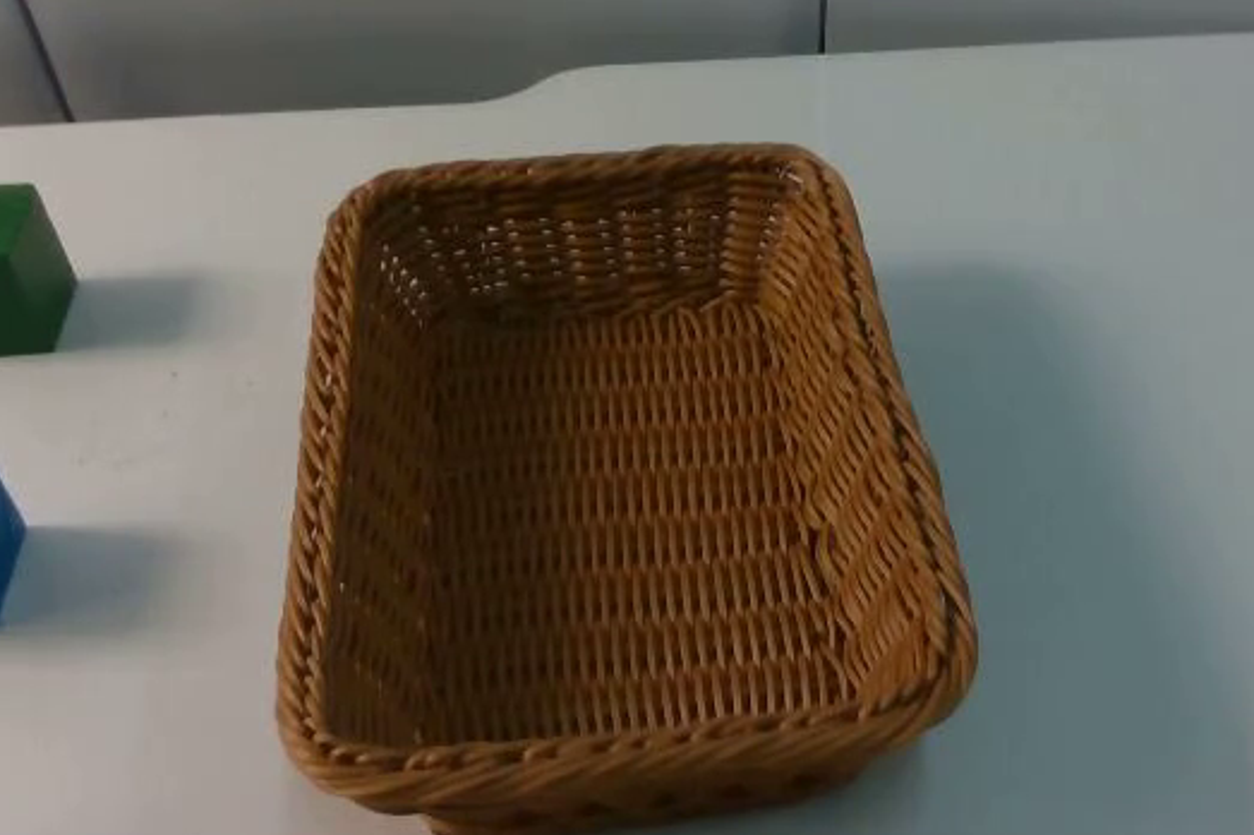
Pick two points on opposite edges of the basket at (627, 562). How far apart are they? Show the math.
True span ~ 19.7 cm
Edges: (297, 517), (933, 468)
Span in the image = sqrt((933 - 297)**2 + (517 - 468)**2) = 638 px
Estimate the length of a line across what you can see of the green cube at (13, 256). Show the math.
True span ~ 6.8 cm
Edges: (13, 185), (13, 353)
Span in the image = 353 - 185 = 168 px
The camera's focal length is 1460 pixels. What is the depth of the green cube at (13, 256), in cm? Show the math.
Depth = focal length * true span / span in the image = 1460 * 6.8 / 168 = 59.1 cm
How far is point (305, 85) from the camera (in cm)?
79.4
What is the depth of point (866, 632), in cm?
47.1
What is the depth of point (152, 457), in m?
0.57
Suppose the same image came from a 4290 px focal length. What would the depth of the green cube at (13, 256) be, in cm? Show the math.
Depth = focal length * true span / span in the image = 4290 * 6.8 / 168 = 173.6 cm
